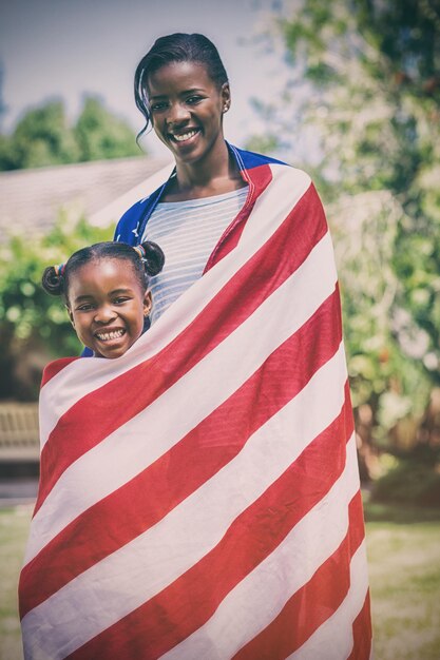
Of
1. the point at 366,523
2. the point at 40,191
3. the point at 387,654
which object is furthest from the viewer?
the point at 40,191

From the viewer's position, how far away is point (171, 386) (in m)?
2.08

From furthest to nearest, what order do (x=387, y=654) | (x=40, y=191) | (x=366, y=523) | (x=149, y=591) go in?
1. (x=40, y=191)
2. (x=366, y=523)
3. (x=387, y=654)
4. (x=149, y=591)

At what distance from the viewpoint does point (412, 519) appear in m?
5.52

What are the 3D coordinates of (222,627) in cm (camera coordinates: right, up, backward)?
(1, -92, -203)

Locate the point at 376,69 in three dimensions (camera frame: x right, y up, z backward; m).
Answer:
(1.42, 2.37, -5.98)

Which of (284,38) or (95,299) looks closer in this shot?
(95,299)

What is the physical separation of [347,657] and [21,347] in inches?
296

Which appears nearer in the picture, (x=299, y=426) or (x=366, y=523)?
(x=299, y=426)

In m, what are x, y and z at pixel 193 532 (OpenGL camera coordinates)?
(-0.08, -0.63, -2.04)

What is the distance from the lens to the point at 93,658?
1995 millimetres

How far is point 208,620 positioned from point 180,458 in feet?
1.64

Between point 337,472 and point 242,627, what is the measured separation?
0.56 meters

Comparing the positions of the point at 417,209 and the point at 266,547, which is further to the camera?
the point at 417,209

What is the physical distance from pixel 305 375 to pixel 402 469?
14.0ft

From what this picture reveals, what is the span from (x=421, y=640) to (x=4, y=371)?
7.52m

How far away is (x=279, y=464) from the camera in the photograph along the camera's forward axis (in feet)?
6.90

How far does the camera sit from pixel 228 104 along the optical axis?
7.39 ft

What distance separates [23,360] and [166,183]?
283 inches

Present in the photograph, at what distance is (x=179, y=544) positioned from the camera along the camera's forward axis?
2031 millimetres

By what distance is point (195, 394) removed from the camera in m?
2.07

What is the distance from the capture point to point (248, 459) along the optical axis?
6.86 ft

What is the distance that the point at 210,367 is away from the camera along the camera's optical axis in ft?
6.84
